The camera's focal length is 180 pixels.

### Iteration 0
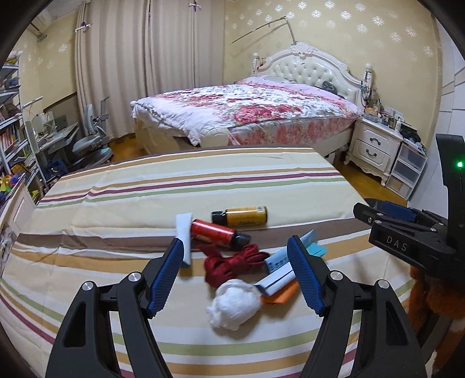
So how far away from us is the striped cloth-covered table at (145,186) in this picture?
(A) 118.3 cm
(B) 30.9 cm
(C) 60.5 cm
B
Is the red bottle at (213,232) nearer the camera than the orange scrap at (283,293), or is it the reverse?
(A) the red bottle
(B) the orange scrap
B
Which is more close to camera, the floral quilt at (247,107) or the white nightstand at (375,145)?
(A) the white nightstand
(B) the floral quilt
B

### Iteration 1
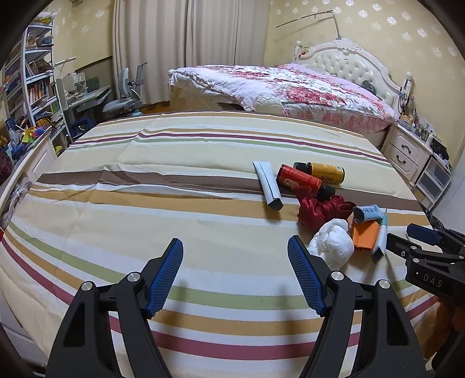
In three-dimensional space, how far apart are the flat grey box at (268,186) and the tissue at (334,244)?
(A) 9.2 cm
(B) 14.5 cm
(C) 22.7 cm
A
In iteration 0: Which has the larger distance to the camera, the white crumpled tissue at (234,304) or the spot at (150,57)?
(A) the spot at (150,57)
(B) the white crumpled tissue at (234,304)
A
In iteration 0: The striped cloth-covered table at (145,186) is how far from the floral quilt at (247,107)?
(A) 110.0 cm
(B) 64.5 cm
B

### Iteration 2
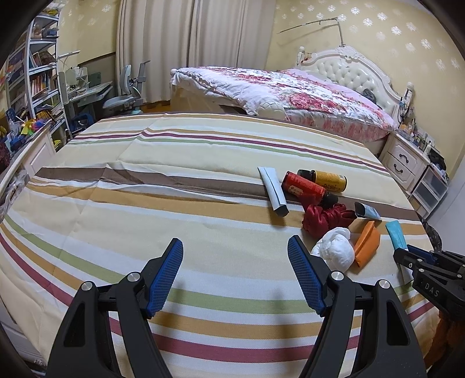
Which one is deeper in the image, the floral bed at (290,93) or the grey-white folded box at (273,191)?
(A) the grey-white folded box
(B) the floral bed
B
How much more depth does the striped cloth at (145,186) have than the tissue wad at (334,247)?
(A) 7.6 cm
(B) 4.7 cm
A
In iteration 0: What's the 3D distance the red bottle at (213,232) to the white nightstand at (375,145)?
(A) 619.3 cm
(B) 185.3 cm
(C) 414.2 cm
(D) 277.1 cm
B
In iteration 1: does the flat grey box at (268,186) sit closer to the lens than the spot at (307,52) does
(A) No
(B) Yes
B
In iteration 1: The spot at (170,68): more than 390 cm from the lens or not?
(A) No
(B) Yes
A
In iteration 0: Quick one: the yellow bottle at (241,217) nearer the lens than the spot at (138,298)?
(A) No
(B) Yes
A
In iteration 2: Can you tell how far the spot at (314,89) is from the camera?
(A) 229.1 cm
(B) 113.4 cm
B
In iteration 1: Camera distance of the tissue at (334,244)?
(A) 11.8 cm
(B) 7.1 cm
A
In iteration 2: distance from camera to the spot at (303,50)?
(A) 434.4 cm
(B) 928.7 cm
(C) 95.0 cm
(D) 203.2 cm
D
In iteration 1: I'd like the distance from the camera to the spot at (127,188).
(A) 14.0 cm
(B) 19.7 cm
B
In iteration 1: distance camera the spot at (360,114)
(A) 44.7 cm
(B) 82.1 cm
B
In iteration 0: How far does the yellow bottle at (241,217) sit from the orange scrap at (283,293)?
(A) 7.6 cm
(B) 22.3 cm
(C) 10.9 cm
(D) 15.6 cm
C
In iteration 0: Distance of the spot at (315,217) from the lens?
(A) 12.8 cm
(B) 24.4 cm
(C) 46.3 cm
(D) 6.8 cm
B
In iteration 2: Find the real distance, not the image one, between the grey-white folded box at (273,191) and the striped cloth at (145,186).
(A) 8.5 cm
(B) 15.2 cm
B
